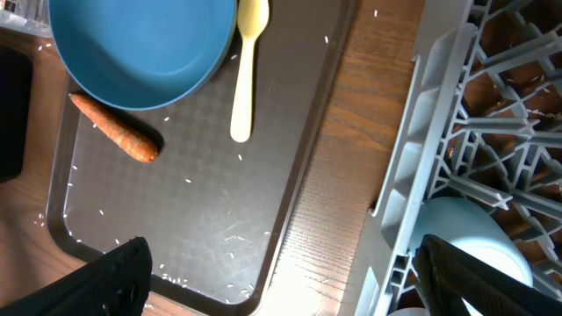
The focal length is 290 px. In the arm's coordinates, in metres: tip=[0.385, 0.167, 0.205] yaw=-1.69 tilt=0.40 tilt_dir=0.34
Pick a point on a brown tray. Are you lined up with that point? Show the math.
Brown tray: pixel (205, 201)
Where the gripper would land: (316, 175)
Gap right in the picture ≈ -0.126 m
Gap up in the picture ≈ -0.033 m
Picture right, in the arm's axes = (cos(yaw), sin(yaw)) = (cos(-1.69), sin(-1.69)) = (-0.119, -0.993)
Picture up, in the arm's axes = (-sin(yaw), cos(yaw)) = (0.993, -0.119)
Move = gap right * picture right + gap up * picture up = -0.126 * (-0.119, -0.993) + (-0.033) * (0.993, -0.119) = (-0.018, 0.129) m
Target = tip + move = (0.385, 0.167) + (-0.018, 0.129) = (0.367, 0.296) m
Length of the move = sqrt((-0.018)^2 + 0.129^2) = 0.130 m
Lined up (within 0.02 m)? 0.130 >= 0.02, so no
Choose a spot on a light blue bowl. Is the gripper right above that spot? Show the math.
Light blue bowl: pixel (143, 47)
Where the gripper would land: (316, 175)
Gap right in the picture ≈ -0.195 m
Gap up in the picture ≈ 0.143 m
Picture right, in the arm's axes = (cos(yaw), sin(yaw)) = (cos(-1.69), sin(-1.69)) = (-0.119, -0.993)
Picture up, in the arm's axes = (-sin(yaw), cos(yaw)) = (0.993, -0.119)
Move = gap right * picture right + gap up * picture up = -0.195 * (-0.119, -0.993) + 0.143 * (0.993, -0.119) = (0.165, 0.177) m
Target = tip + move = (0.385, 0.167) + (0.165, 0.177) = (0.550, 0.344) m
Length of the move = sqrt(0.165^2 + 0.177^2) = 0.242 m
Lined up (within 0.02 m)? 0.242 >= 0.02, so no
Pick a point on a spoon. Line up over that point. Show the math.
Spoon: pixel (248, 17)
Where the gripper would land: (316, 175)
Gap right in the picture ≈ -0.068 m
Gap up in the picture ≈ 0.163 m
Picture right, in the arm's axes = (cos(yaw), sin(yaw)) = (cos(-1.69), sin(-1.69)) = (-0.119, -0.993)
Picture up, in the arm's axes = (-sin(yaw), cos(yaw)) = (0.993, -0.119)
Move = gap right * picture right + gap up * picture up = -0.068 * (-0.119, -0.993) + 0.163 * (0.993, -0.119) = (0.170, 0.048) m
Target = tip + move = (0.385, 0.167) + (0.170, 0.048) = (0.555, 0.215) m
Length of the move = sqrt(0.170^2 + 0.048^2) = 0.177 m
Lined up already (within 0.02 m)? 0.177 >= 0.02, so no
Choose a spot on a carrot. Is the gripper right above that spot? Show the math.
Carrot: pixel (133, 143)
Where the gripper would land: (316, 175)
Gap right in the picture ≈ -0.196 m
Gap up in the picture ≈ 0.034 m
Picture right, in the arm's axes = (cos(yaw), sin(yaw)) = (cos(-1.69), sin(-1.69)) = (-0.119, -0.993)
Picture up, in the arm's axes = (-sin(yaw), cos(yaw)) = (0.993, -0.119)
Move = gap right * picture right + gap up * picture up = -0.196 * (-0.119, -0.993) + 0.034 * (0.993, -0.119) = (0.057, 0.191) m
Target = tip + move = (0.385, 0.167) + (0.057, 0.191) = (0.442, 0.358) m
Length of the move = sqrt(0.057^2 + 0.191^2) = 0.199 m
Lined up (within 0.02 m)? 0.199 >= 0.02, so no
